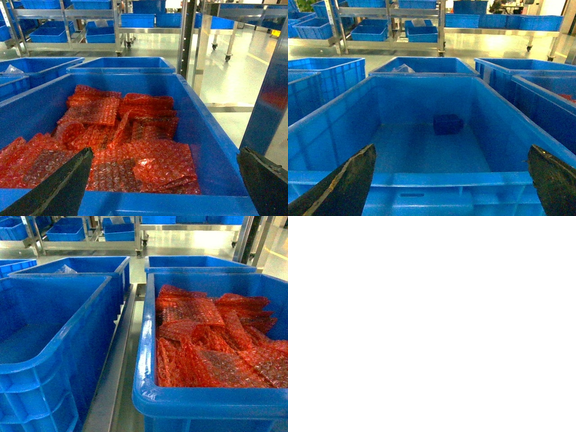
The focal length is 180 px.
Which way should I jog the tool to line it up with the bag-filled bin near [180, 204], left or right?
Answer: Right
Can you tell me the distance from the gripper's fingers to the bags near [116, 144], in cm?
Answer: 23.7 centimeters
